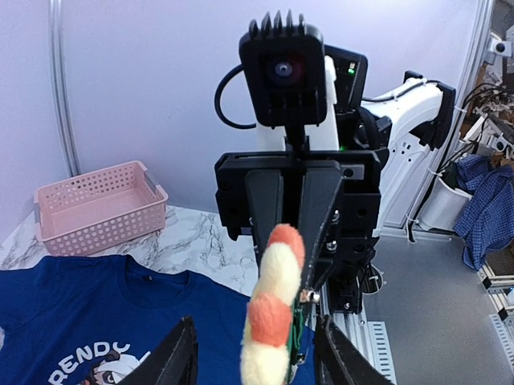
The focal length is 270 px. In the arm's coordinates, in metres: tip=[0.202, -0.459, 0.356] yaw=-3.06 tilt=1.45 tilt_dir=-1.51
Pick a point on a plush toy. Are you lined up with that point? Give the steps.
Plush toy: pixel (265, 354)
Going straight down, the gripper lands at: (255, 329)
Gap right in the image ≈ -0.002 m
Gap up in the image ≈ -0.024 m
Image right, in the arm's axes = (cos(yaw), sin(yaw)) = (cos(-3.06), sin(-3.06)) = (-0.997, -0.082)
Image up, in the arm's axes = (-sin(yaw), cos(yaw)) = (0.082, -0.997)
Move = gap right · image right + gap up · image up = -0.002 · (-0.997, -0.082) + (-0.024) · (0.082, -0.997) = (0.000, 0.024) m
New position = tip + move = (0.202, -0.459) + (0.000, 0.024) = (0.202, -0.435) m
Distance to move = √(0.000² + 0.024²) = 0.024 m
Lined up (within 0.02 m)? 0.024 ≥ 0.02, so no
